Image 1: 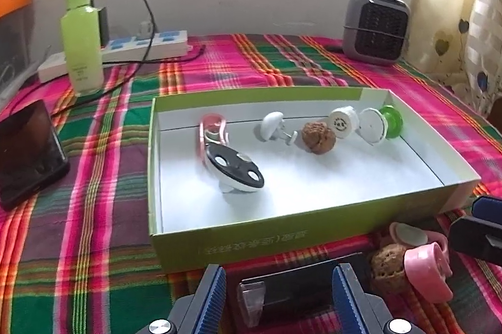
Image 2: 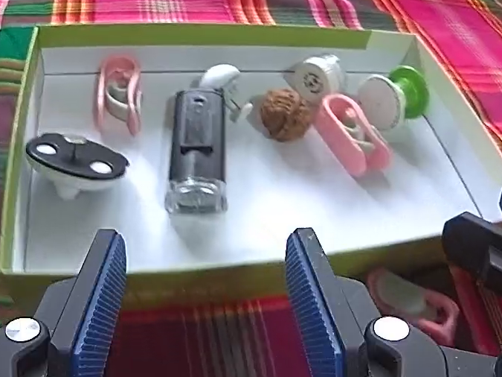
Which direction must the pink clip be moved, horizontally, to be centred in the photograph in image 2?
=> Left.
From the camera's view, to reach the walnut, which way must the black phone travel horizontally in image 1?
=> Right.
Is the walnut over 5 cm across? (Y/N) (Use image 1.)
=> N.
